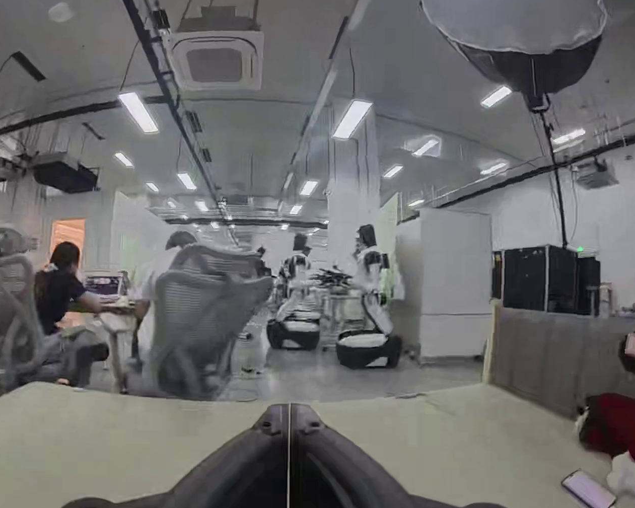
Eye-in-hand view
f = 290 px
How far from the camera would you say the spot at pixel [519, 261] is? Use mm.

3657 millimeters

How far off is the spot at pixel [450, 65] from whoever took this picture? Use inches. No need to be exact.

174 inches

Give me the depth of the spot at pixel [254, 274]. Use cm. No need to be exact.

108 centimeters

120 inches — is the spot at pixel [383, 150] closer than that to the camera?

No

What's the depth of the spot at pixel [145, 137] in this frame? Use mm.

5781 millimeters

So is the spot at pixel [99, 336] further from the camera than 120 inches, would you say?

No

